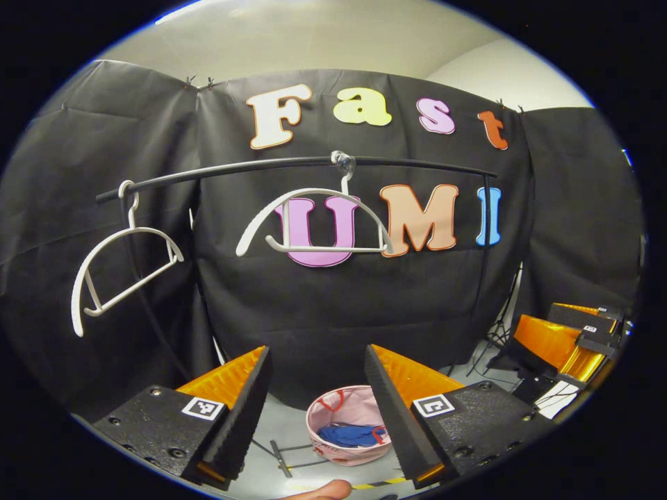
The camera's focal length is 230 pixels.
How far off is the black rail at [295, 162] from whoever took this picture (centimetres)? About 30 cm.
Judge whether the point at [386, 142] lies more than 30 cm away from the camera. Yes.
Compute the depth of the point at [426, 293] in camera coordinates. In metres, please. About 0.84 m.
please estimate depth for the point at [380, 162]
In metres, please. About 0.35 m.
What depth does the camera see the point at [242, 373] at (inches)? About 4 in.
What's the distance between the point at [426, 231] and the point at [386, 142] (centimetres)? About 40 cm.
